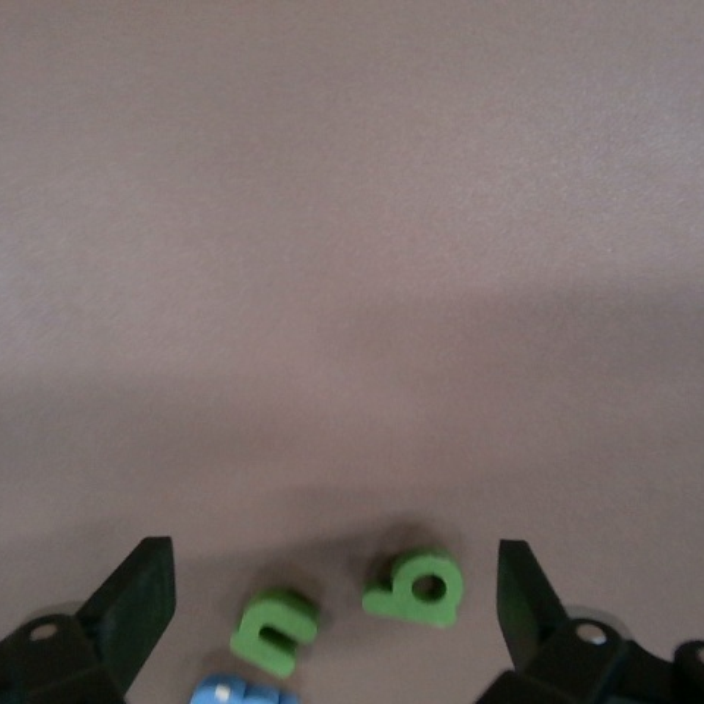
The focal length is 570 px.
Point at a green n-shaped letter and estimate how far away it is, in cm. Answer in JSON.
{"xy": [280, 619], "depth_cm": 18.9}
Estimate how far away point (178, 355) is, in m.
0.184
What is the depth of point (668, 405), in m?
0.195
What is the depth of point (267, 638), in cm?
19.0
